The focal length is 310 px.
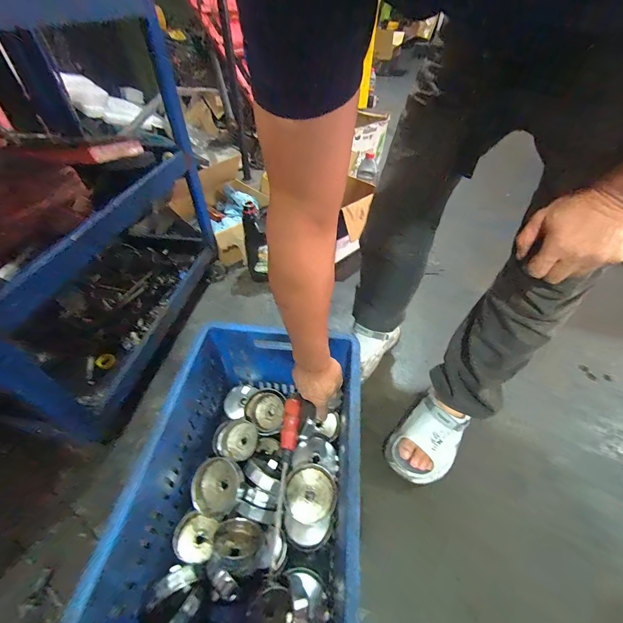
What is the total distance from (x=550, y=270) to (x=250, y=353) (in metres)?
0.563

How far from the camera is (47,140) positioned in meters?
1.023

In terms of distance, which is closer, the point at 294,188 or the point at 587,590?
the point at 294,188

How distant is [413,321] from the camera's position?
1010mm

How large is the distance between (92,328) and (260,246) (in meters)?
0.539

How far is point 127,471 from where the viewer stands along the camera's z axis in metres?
0.739

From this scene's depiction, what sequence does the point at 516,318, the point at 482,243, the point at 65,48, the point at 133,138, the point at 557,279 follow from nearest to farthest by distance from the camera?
the point at 557,279, the point at 516,318, the point at 133,138, the point at 482,243, the point at 65,48

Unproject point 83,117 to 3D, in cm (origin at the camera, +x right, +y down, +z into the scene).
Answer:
(-121.2, -102.9, 162.3)

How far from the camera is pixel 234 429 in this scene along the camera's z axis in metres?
0.659

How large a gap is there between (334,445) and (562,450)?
0.580 m

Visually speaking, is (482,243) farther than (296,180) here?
Yes

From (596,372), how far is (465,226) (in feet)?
1.859

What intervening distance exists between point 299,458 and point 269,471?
0.062 meters

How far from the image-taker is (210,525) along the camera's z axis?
0.573 metres

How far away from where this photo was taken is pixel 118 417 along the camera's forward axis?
2.510 feet

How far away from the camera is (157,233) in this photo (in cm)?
125.3

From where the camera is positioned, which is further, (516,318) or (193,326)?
(193,326)

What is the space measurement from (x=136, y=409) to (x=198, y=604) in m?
0.478

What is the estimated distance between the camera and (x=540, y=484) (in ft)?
2.344

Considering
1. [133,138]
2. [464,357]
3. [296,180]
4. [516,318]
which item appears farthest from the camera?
[133,138]

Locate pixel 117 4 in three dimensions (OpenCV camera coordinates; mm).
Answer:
(-409, -649, 645)

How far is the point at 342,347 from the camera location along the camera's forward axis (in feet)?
2.002

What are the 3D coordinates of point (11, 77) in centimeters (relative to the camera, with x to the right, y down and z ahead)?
(-86.9, -67.9, 88.5)
